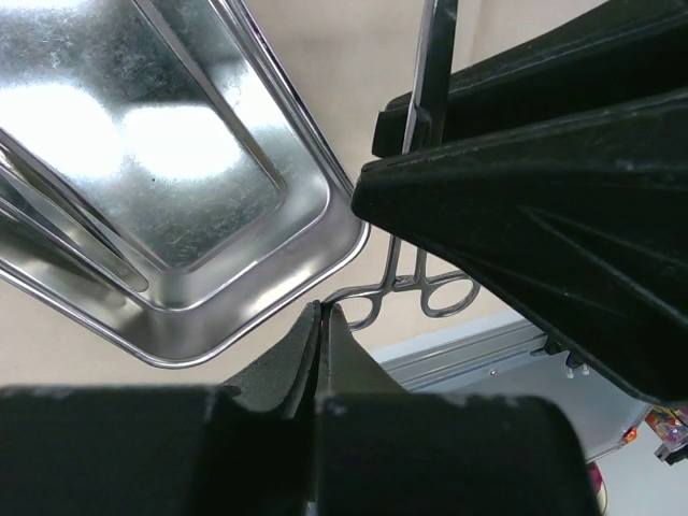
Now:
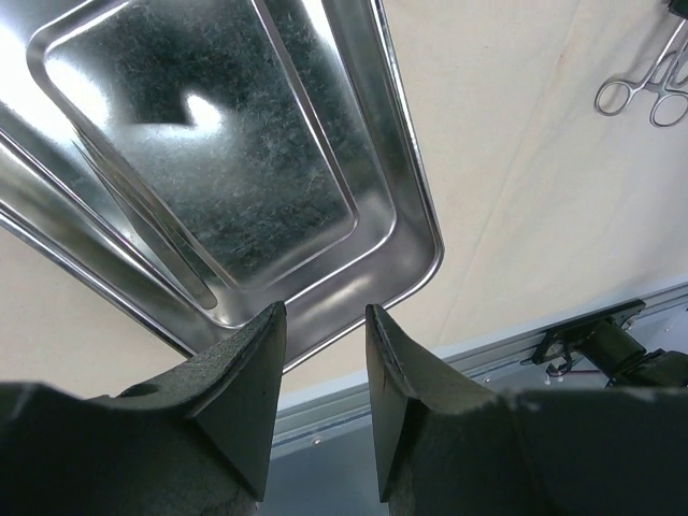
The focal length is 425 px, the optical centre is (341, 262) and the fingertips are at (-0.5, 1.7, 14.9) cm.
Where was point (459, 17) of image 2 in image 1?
out of view
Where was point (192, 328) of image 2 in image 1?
[123, 313]
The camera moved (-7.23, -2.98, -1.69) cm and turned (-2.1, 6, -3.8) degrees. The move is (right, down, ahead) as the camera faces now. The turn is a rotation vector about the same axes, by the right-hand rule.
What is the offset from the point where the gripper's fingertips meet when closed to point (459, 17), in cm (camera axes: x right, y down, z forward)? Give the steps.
In image 1: out of view, so can't triangulate
Estimated depth: about 21.8 cm
Right of the camera: about 6.1 cm
Down from the camera: about -12.8 cm
Offset = (right, down, depth) - fingertips = (6.1, -12.8, 21.8) - (-0.5, 1.7, 14.9) = (6.6, -14.5, 6.9) cm
If I closed now, would that point be between the fingertips? no
